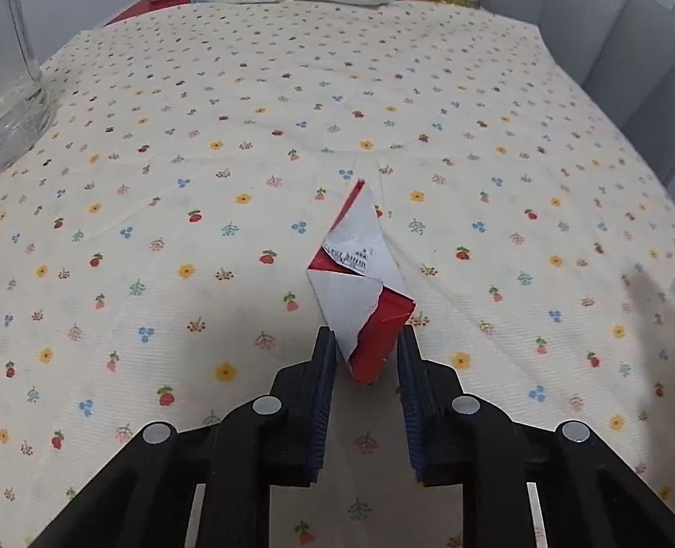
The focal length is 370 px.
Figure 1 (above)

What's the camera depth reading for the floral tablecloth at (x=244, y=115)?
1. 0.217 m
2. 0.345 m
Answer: 1.
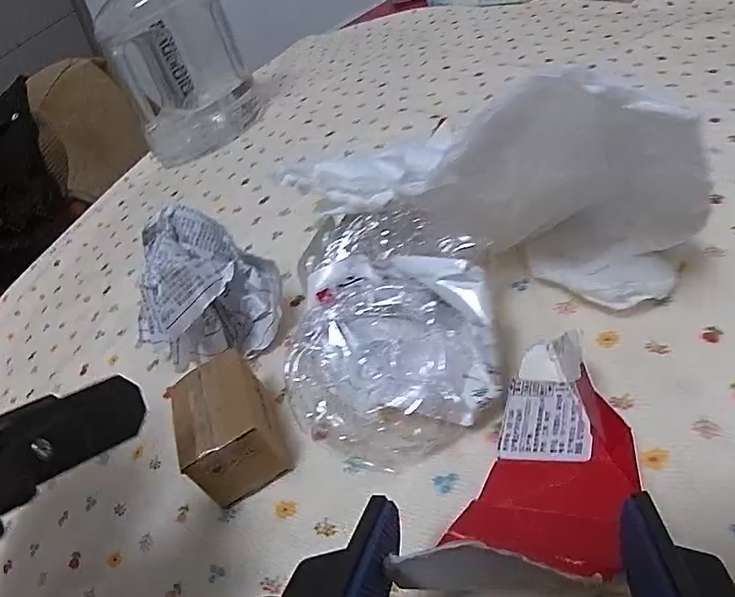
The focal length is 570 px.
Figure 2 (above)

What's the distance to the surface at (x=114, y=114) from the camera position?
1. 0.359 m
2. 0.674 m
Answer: 2.
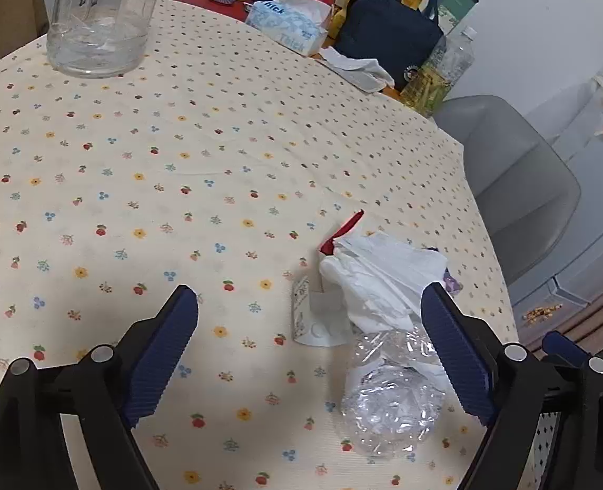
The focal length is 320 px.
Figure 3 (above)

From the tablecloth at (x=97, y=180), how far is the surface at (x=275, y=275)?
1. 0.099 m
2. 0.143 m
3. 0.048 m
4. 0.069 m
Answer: 2.
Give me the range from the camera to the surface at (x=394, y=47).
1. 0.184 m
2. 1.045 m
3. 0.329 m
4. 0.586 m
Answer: 4.
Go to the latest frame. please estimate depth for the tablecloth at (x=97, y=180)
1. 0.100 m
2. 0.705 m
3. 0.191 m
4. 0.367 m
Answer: 3.
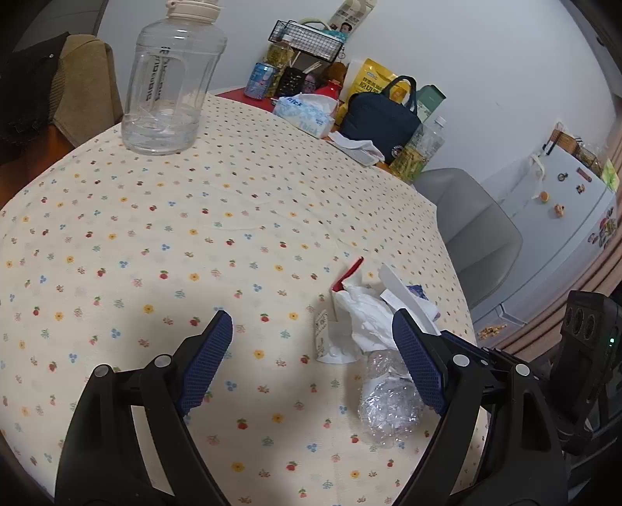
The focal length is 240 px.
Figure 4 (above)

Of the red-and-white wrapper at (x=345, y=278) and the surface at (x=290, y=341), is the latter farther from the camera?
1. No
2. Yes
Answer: 1.
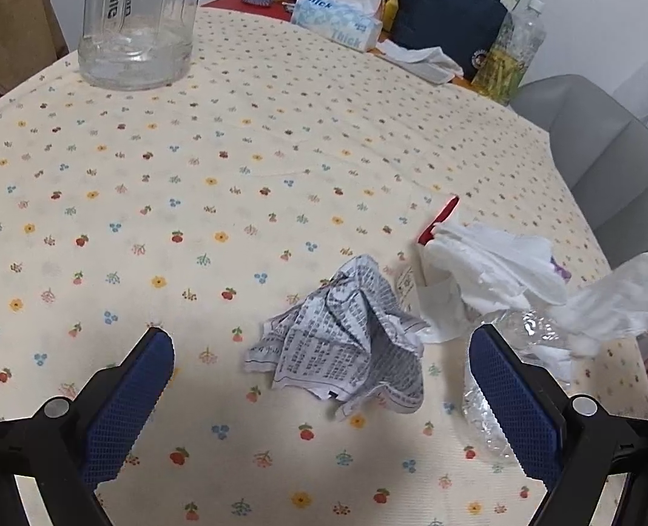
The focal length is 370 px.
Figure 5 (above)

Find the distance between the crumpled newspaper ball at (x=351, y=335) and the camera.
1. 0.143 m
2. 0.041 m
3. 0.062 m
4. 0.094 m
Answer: 1.
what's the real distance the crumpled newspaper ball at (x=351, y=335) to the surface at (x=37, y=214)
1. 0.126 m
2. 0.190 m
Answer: 2.
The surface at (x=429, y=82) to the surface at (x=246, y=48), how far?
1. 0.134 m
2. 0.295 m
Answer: 2.
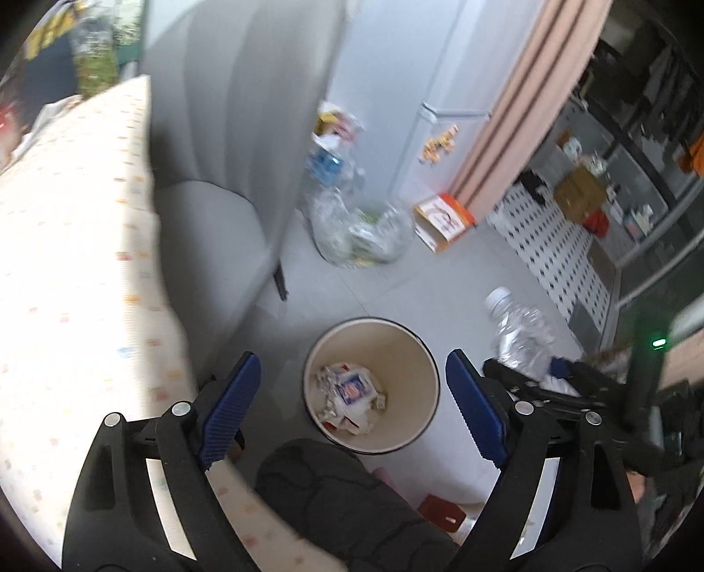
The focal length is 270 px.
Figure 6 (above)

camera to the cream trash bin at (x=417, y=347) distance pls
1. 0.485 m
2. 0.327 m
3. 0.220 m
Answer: 1.
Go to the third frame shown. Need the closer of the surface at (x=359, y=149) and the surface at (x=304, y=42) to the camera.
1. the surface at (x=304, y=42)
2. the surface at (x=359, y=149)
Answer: 2.
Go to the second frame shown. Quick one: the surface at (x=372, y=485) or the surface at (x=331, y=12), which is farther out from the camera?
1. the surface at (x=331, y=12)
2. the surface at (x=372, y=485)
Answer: 1.
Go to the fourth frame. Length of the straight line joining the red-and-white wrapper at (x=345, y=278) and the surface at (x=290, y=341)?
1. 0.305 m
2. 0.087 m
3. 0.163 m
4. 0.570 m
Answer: 2.
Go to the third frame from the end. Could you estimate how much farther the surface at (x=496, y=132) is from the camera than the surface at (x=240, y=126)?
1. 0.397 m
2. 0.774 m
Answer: 1.
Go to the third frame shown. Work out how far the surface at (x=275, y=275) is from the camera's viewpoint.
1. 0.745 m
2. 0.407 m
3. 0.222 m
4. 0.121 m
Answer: 3.
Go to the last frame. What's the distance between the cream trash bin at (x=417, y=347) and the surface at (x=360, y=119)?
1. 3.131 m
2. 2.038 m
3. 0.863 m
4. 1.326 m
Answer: 3.
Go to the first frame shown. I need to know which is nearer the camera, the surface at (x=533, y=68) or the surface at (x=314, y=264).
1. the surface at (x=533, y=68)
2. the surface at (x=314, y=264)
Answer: 2.
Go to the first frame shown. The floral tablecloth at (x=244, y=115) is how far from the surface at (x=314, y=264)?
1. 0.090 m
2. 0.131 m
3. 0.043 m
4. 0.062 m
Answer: 2.
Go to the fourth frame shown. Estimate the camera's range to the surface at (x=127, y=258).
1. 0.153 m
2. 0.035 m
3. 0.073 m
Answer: 1.
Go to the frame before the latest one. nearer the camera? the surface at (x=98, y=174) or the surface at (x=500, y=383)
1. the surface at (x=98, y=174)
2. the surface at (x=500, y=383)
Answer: 2.
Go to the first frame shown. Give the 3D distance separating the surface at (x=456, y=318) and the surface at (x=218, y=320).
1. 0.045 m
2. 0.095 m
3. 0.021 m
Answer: 2.
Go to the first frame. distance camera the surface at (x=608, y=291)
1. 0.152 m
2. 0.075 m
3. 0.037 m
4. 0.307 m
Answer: 1.
